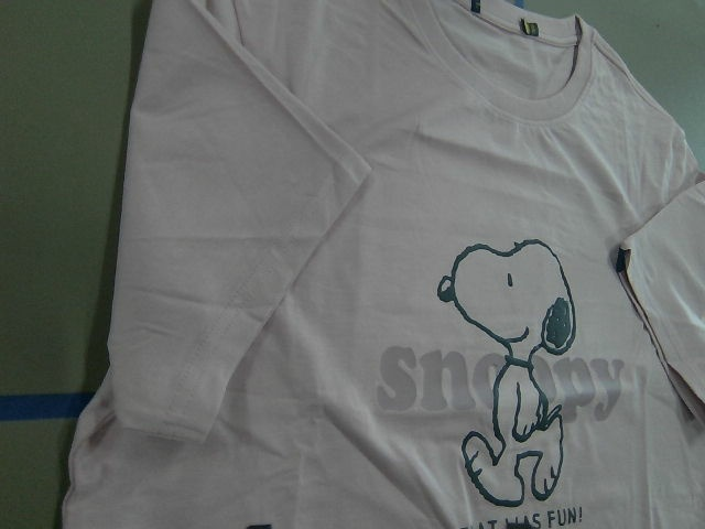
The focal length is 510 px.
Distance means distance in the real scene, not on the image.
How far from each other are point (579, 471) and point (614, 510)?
0.147 feet

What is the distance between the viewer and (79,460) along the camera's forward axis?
0.688ft

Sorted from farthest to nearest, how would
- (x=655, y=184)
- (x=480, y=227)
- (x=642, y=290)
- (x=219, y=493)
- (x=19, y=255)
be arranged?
(x=655, y=184)
(x=642, y=290)
(x=480, y=227)
(x=219, y=493)
(x=19, y=255)

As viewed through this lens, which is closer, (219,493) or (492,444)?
(219,493)

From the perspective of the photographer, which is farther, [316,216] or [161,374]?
[316,216]

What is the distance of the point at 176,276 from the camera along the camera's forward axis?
9.44 inches

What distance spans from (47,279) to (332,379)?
14.0cm

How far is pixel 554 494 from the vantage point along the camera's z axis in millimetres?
334

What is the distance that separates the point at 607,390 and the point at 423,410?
0.544 ft

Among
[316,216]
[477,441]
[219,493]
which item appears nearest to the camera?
[219,493]

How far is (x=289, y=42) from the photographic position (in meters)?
0.288

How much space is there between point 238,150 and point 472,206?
15.6 cm

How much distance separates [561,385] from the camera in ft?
1.151

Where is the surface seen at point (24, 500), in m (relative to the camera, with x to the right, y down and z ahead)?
(-0.130, 0.093, 0.202)

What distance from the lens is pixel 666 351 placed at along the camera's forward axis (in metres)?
0.412

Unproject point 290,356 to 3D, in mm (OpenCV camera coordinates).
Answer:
(-32, 45, 261)

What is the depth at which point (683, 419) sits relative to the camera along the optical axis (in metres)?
0.415

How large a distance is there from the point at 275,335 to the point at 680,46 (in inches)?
19.76

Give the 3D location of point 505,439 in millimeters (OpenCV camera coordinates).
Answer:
(95, 108, 321)

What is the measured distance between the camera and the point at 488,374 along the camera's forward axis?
1.057ft

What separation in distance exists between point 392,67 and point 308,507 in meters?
0.257

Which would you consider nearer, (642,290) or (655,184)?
(642,290)

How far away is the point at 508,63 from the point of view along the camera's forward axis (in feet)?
1.225
